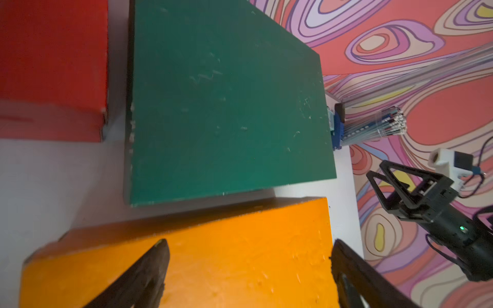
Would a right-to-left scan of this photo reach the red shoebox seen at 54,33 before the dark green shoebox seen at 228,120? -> no
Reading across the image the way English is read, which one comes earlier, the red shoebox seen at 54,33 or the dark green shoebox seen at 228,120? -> the red shoebox
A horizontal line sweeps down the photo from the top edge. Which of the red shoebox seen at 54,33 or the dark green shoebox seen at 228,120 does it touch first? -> the red shoebox
